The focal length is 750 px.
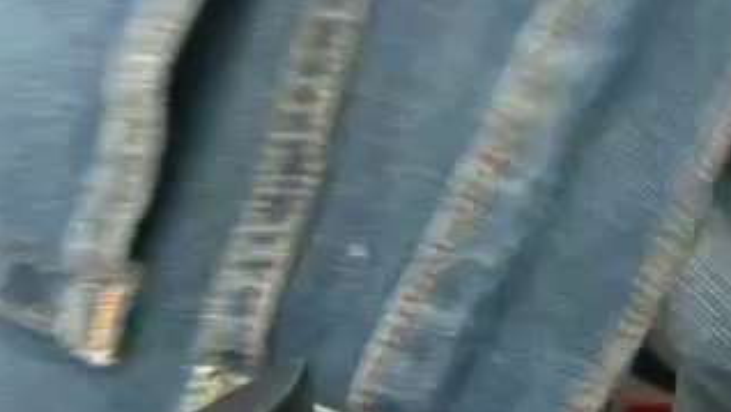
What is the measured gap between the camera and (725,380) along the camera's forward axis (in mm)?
95

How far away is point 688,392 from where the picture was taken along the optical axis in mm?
100

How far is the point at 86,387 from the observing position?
0.164 metres

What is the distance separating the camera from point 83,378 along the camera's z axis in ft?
0.540
